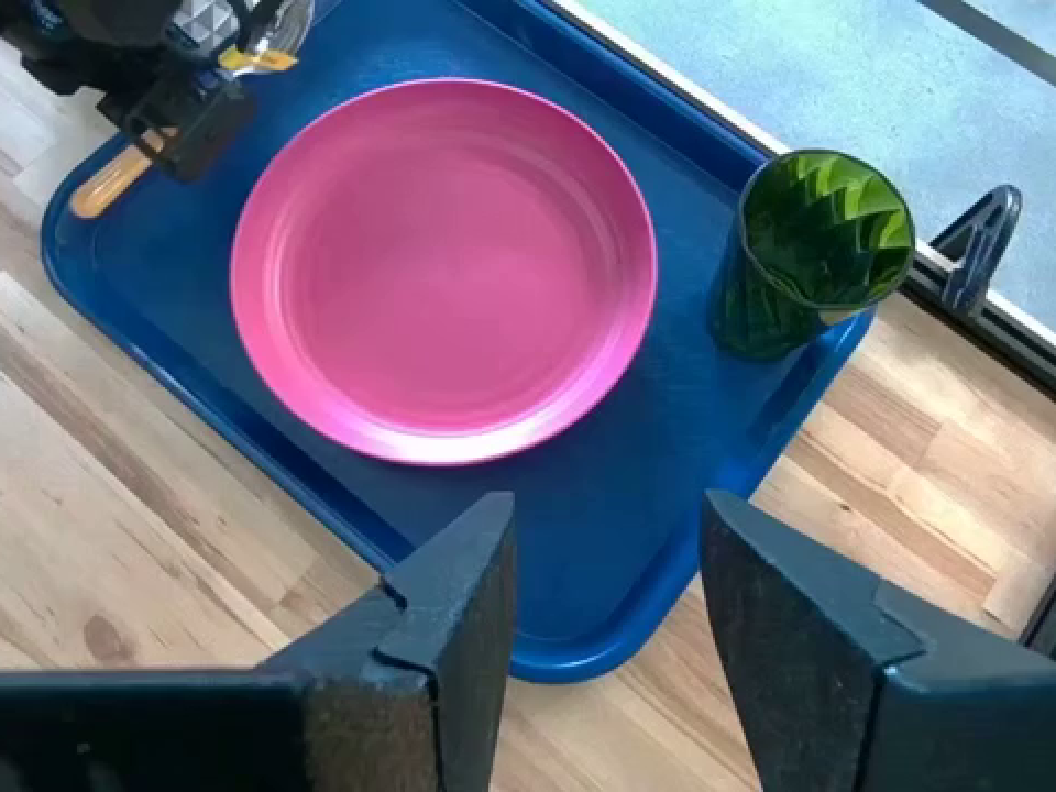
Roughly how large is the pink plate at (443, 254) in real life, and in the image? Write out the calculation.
Physical size ≈ 24.9 cm
Opposite edges: (232, 271), (654, 271)
Apparent size = 654 - 232 = 422 px
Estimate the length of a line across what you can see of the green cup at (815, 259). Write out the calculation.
Physical size ≈ 10.9 cm
Opposite edges: (786, 352), (849, 157)
Apparent size = √((849 - 786)² + (352 - 157)²) = 205 px
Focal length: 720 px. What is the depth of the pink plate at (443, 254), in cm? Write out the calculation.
Distance = focal length × physical size / apparent size = 720 × 24.9 / 422 = 42.5 cm
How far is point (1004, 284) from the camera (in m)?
1.445
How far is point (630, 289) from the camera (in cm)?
43.5
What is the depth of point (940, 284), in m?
0.464
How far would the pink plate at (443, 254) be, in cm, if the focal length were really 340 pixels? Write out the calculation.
Distance = focal length × physical size / apparent size = 340 × 24.9 / 422 = 20.1 cm
